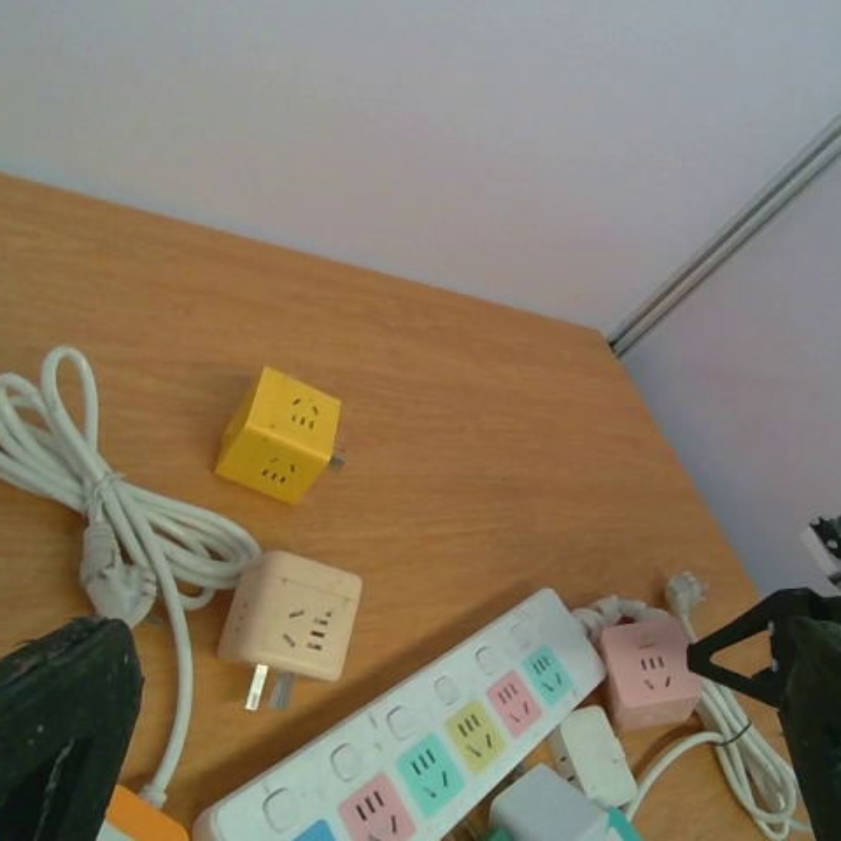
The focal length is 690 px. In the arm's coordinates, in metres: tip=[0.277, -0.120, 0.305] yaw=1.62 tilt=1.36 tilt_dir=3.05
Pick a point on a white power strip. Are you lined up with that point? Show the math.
White power strip: pixel (409, 766)
Spot straight below the gripper: below the image
Error right in the image ≈ 0.147 m
Error up in the image ≈ 0.109 m
Image right, in the arm's axes = (cos(yaw), sin(yaw)) = (cos(1.62), sin(1.62)) = (-0.049, 0.999)
Image up, in the arm's axes = (-sin(yaw), cos(yaw)) = (-0.999, -0.049)
Move = error right × image right + error up × image up = 0.147 × (-0.049, 0.999) + 0.109 × (-0.999, -0.049) = (-0.116, 0.142) m
Goal = tip + move = (0.277, -0.120) + (-0.116, 0.142) = (0.161, 0.022) m
Distance to move = √((-0.116)² + 0.142²) = 0.183 m
Lined up (within 0.02 m)? 0.183 ≥ 0.02, so no
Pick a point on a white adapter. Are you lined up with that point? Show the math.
White adapter: pixel (587, 752)
Spot straight below the gripper: below the image
Error right in the image ≈ 0.295 m
Error up in the image ≈ 0.160 m
Image right, in the arm's axes = (cos(yaw), sin(yaw)) = (cos(1.62), sin(1.62)) = (-0.049, 0.999)
Image up, in the arm's axes = (-sin(yaw), cos(yaw)) = (-0.999, -0.049)
Move = error right × image right + error up × image up = 0.295 × (-0.049, 0.999) + 0.160 × (-0.999, -0.049) = (-0.174, 0.287) m
Goal = tip + move = (0.277, -0.120) + (-0.174, 0.287) = (0.103, 0.167) m
Distance to move = √((-0.174)² + 0.287²) = 0.336 m
Lined up (within 0.02 m)? 0.336 ≥ 0.02, so no
